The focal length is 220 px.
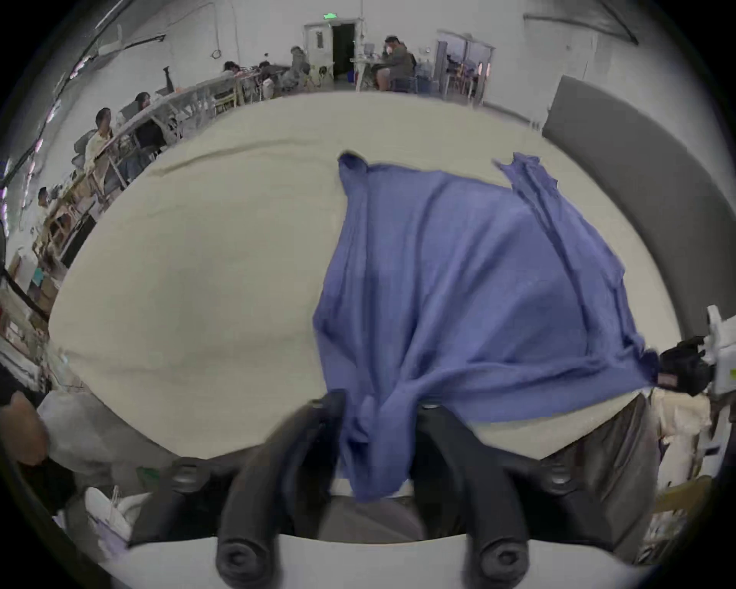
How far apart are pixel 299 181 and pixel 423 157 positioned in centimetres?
23.2

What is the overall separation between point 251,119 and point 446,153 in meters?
0.694

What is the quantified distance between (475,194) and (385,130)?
0.330m

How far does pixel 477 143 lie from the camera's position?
450 millimetres

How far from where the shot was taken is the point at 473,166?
35.7cm

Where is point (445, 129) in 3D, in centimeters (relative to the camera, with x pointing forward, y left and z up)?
(48.7, -22.2, 48.0)

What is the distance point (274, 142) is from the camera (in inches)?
15.12

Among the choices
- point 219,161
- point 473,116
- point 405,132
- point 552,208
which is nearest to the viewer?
point 552,208

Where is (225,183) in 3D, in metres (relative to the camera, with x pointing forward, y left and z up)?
(0.299, 0.253, 0.198)

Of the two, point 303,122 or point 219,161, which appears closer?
point 219,161

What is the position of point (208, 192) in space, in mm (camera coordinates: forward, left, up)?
(288, 281, 181)

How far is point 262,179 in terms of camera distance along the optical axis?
0.977 ft

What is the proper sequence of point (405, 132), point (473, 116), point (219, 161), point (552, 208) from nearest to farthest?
point (552, 208), point (219, 161), point (405, 132), point (473, 116)

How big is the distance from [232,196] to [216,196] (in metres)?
0.039

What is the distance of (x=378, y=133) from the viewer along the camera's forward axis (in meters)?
0.414

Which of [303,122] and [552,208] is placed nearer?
[552,208]

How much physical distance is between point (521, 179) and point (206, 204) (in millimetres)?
605

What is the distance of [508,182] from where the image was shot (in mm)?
342

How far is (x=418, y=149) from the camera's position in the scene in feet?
1.225

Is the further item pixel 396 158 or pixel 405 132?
pixel 405 132

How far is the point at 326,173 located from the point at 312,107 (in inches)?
23.06

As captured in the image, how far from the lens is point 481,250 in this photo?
0.217m

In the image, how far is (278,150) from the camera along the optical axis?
0.357 meters
